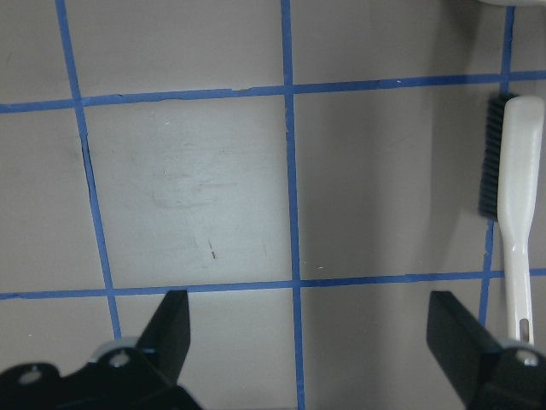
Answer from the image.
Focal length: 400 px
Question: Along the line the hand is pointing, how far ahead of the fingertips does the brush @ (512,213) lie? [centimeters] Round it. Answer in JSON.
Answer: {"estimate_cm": 27}

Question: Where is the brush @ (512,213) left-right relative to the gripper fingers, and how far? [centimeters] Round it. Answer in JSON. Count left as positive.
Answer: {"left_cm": -23}

